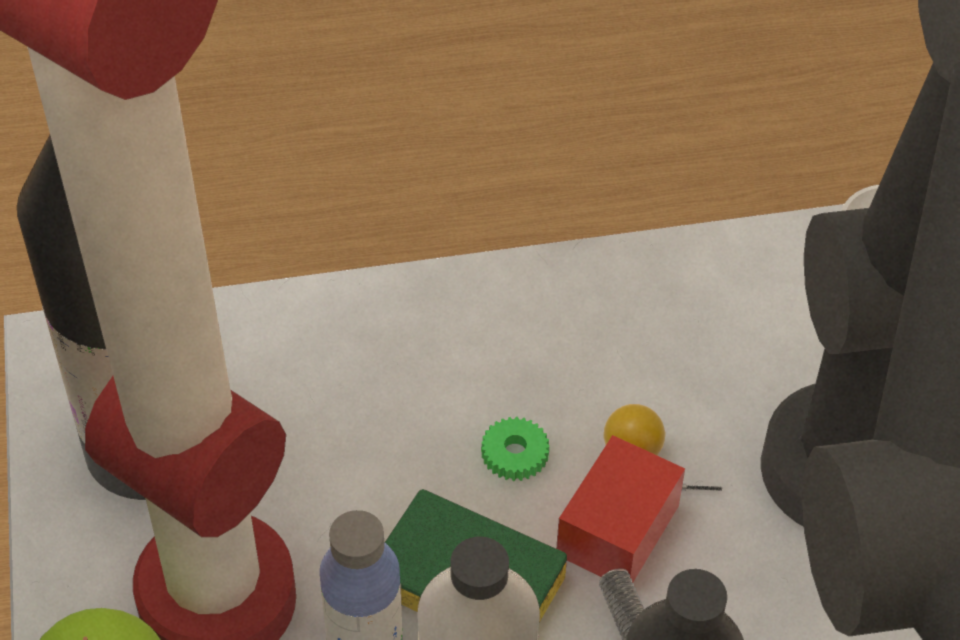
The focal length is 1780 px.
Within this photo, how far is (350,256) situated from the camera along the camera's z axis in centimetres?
227.5

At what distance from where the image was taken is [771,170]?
238.1 centimetres

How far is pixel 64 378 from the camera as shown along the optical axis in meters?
1.069

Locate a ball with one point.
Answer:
[636,427]

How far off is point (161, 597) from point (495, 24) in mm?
1636

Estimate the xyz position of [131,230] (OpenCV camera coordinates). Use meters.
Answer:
(-0.154, -0.039, 0.782)

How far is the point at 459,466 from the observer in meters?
1.155

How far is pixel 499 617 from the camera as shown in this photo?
92.0cm

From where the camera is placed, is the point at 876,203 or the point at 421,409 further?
the point at 421,409

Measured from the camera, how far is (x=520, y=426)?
3.817 feet

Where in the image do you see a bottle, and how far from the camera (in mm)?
(360, 581), 980 mm

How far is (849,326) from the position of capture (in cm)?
96.7

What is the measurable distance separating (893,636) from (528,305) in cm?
33.9

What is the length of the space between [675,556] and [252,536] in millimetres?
269

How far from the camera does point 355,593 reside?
984 mm

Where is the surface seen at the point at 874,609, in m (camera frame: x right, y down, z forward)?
(0.160, 0.118, 0.722)

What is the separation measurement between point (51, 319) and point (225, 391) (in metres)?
0.161
